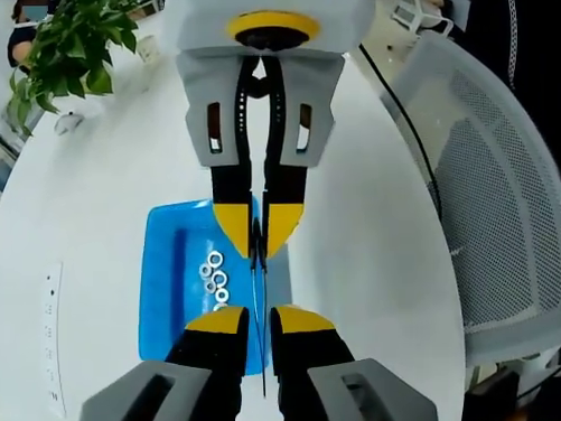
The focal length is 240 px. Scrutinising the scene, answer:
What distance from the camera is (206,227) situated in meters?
0.271

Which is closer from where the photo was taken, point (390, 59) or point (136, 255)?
point (136, 255)

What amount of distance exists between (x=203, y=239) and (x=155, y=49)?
0.595 m

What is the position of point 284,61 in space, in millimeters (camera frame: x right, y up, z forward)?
(4, 73, 100)

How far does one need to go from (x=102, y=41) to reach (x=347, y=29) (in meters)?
0.555

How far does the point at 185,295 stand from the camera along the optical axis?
0.781ft

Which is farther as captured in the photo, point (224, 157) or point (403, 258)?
point (403, 258)

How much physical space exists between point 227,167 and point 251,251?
5.9 centimetres

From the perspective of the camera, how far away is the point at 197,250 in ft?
0.859

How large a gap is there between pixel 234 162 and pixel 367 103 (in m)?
0.323

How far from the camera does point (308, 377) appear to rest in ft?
0.182

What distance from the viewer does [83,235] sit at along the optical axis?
285 mm

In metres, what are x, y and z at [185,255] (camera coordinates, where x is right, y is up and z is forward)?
(-0.111, -0.054, 0.259)

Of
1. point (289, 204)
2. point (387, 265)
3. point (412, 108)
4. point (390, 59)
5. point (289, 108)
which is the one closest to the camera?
point (289, 108)

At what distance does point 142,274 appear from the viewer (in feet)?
0.651

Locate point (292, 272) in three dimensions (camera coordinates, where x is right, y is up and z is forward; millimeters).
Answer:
(14, -66, 245)

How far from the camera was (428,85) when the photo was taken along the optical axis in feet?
0.916

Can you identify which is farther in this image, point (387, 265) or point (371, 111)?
point (371, 111)

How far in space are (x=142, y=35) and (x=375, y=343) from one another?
51.11 inches

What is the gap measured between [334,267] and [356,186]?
105 mm

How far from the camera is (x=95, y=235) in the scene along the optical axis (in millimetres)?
283

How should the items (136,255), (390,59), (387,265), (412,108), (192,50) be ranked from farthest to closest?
1. (390,59)
2. (412,108)
3. (136,255)
4. (387,265)
5. (192,50)

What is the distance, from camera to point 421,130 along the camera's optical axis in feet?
1.052
